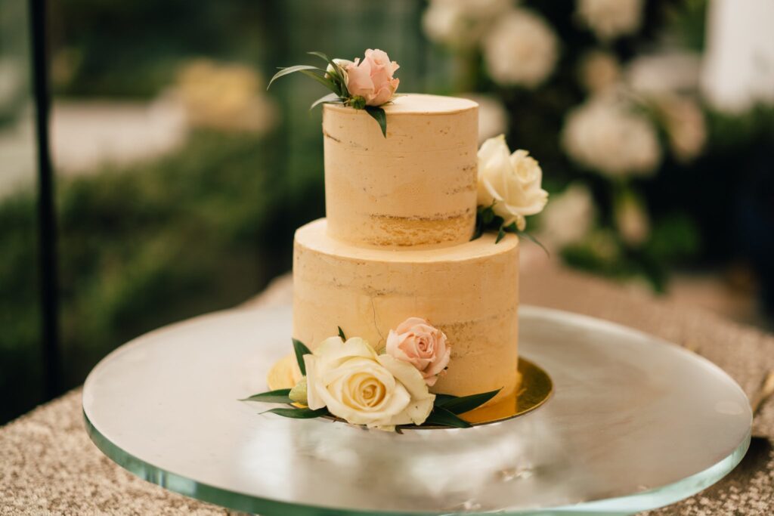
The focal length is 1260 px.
The distance separating the top tier of cake seen at (401, 172) and the semi-naked cake seen at (409, 243) is roughly 2 inches.
End to end, the gold cake board spans about 8 inches.
The physical width of the semi-naked cake seen at (409, 243) comes out to 6 inches.
The estimated length of the bottom tier of cake seen at (415, 291) is 6 inches.
The distance from the camera to the gold cake board is 34 inches.
